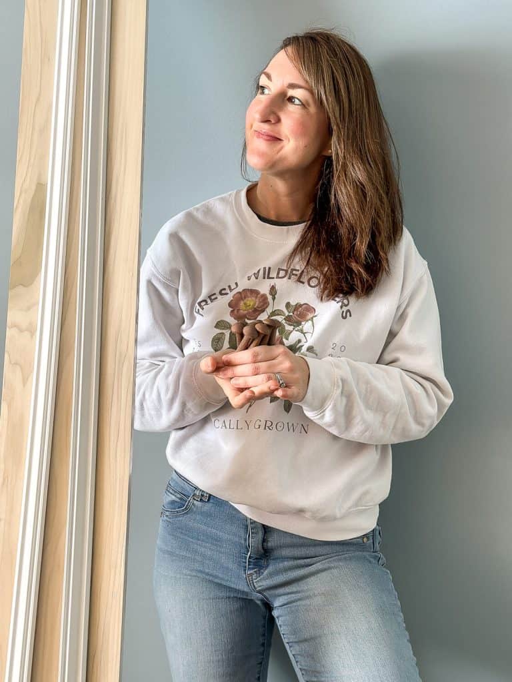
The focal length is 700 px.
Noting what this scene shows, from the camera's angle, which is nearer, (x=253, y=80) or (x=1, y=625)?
(x=1, y=625)

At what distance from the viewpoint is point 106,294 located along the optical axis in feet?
2.77

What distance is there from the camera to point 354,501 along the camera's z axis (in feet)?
3.32

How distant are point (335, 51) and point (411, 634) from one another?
95 cm

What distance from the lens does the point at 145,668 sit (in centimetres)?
123

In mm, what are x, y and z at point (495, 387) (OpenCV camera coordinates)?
(389, 77, 1145)

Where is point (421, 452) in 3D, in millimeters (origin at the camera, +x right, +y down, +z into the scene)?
(279, 188, 1184)

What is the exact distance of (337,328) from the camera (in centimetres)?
104

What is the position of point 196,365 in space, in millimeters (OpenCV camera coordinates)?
(-87, 35, 1021)

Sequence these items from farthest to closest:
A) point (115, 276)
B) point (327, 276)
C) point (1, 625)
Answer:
point (327, 276)
point (115, 276)
point (1, 625)

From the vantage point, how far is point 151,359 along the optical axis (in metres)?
1.09

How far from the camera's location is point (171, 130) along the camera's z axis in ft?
4.05

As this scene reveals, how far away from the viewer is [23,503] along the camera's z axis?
2.41 feet

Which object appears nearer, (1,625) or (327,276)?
(1,625)

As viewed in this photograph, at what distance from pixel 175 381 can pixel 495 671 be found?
711mm

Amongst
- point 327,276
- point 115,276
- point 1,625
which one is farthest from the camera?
point 327,276

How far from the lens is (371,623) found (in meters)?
0.93

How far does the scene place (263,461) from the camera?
3.28 ft

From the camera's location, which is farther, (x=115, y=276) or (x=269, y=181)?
(x=269, y=181)

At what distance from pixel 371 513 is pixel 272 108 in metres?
0.62

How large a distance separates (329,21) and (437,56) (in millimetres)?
193

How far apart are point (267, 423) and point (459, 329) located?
1.25 ft

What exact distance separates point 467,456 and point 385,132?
1.77ft
